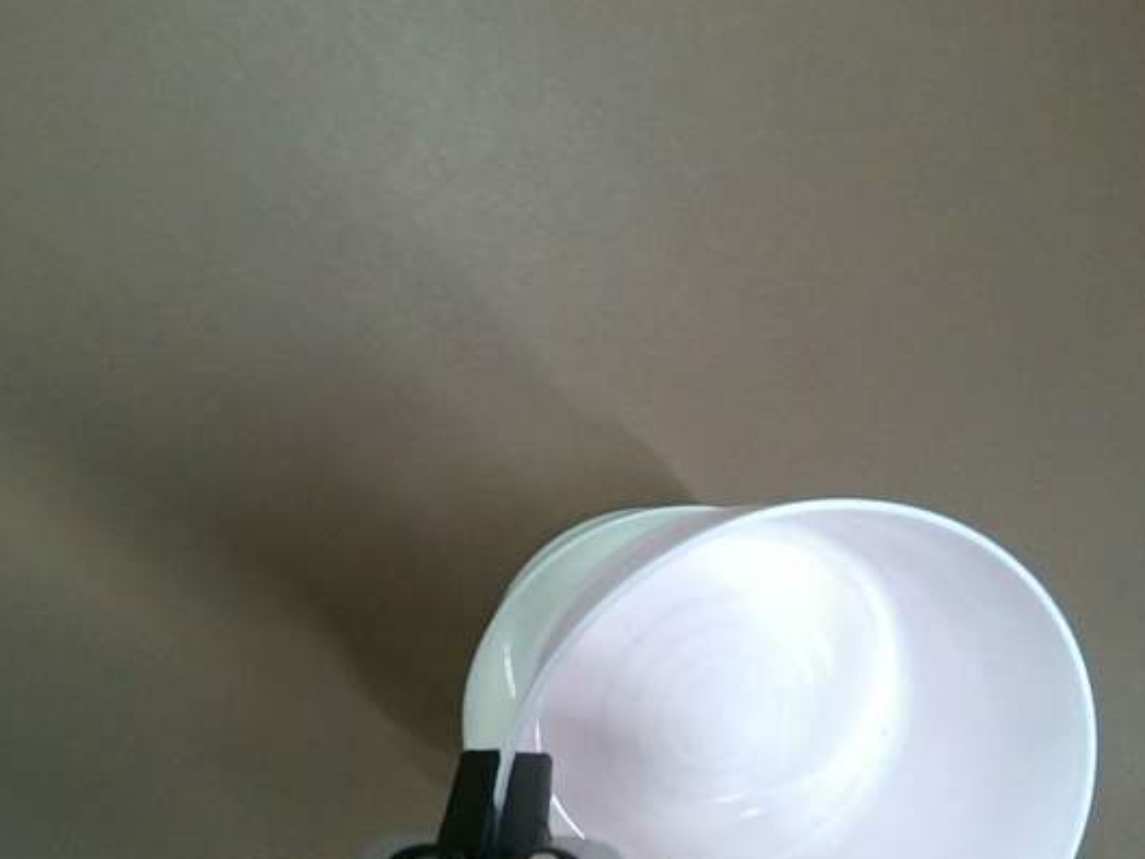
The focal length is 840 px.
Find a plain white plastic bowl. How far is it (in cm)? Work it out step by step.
Pixel: (817, 702)
Edges: (505, 600), (1087, 810)
Apparent span = √((1087 − 505)² + (810 − 600)²) = 619 px
Physical span ≈ 15.0 cm
Depth = focal length × physical span / apparent span = 840 × 15.0 / 619 = 20.4 cm
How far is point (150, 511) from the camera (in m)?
0.239
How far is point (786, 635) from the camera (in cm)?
20.8
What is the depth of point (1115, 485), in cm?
29.2
